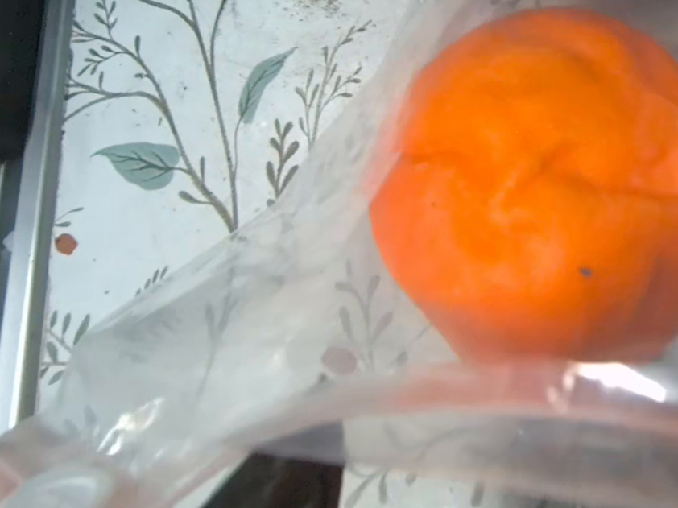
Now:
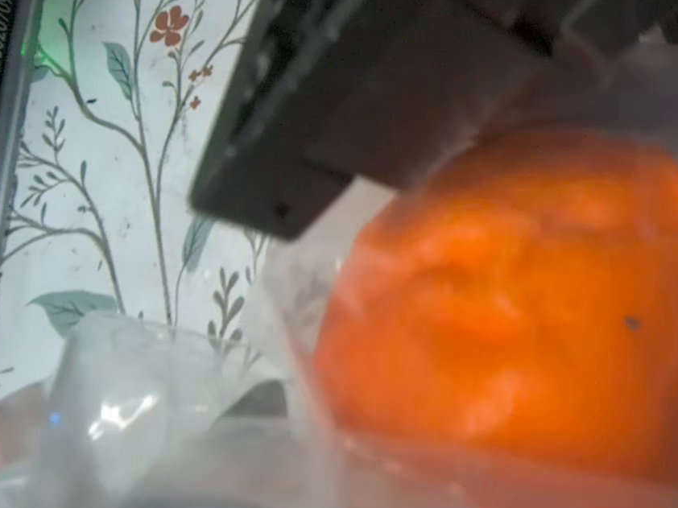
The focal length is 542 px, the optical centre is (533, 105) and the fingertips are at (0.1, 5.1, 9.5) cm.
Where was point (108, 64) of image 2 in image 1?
out of view
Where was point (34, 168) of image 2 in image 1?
[88, 43]
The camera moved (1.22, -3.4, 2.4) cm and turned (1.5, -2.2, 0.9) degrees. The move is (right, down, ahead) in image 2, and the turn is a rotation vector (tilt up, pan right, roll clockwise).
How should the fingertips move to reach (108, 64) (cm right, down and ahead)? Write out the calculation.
Match in image 1: out of view, so can't triangulate
Depth by eye ≈ 19.7 cm
Right of the camera = (x - centre x) · depth / focal length = (108 - 533) · 19.7 / 542 = -15.4 cm
Down from the camera = (y - centre y) · depth / focal length = (64 - 105) · 19.7 / 542 = -1.5 cm
From the fingertips = (right, down, depth) - fingertips = (-15.4, -1.5, 19.7) - (0.1, 5.1, 9.5) = (-15.5, -6.6, 10.2) cm
Between the fingers? no
